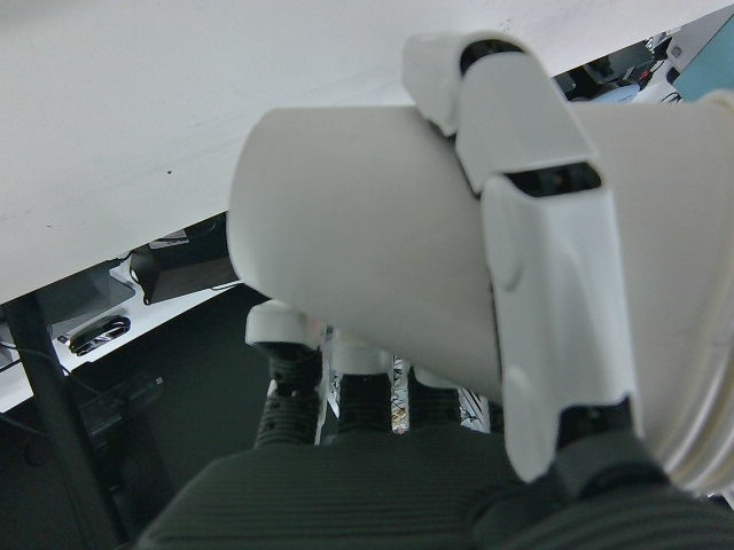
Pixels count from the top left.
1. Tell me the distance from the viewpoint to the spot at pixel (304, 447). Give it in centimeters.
The distance between the lens and the spot at pixel (304, 447) is 10.1 cm.
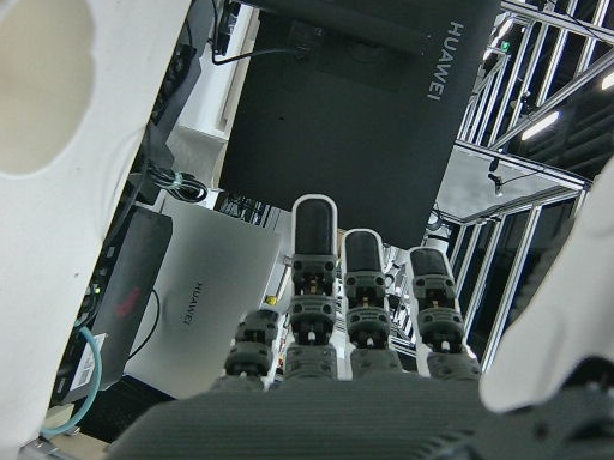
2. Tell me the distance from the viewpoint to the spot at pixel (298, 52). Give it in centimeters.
The distance between the lens and the spot at pixel (298, 52) is 80.6 cm.
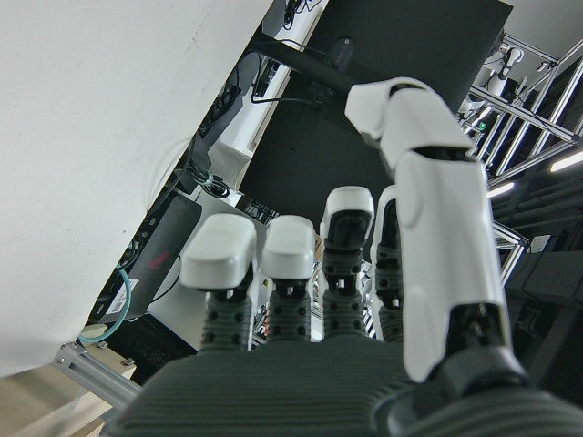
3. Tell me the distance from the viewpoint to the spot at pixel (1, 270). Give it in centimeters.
The distance between the lens and the spot at pixel (1, 270) is 41.8 cm.
